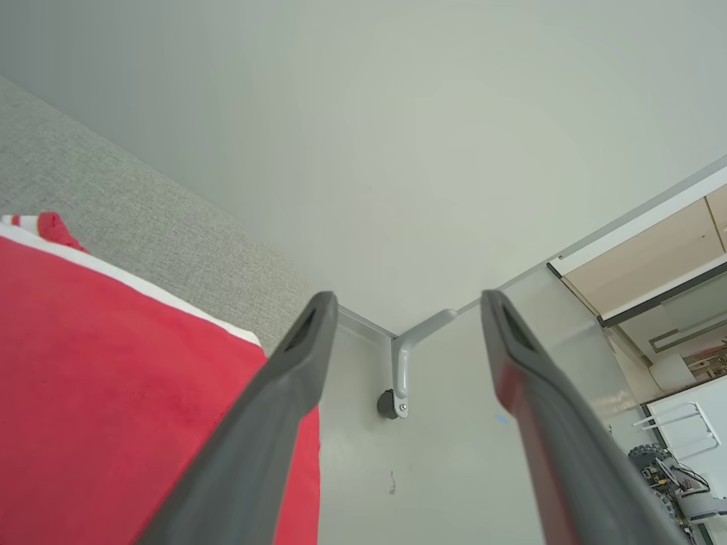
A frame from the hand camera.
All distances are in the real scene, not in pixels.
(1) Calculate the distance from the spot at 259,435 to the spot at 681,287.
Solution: 4147 millimetres
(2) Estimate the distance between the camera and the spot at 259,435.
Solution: 72 millimetres
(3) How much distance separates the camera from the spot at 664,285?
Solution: 3089 millimetres
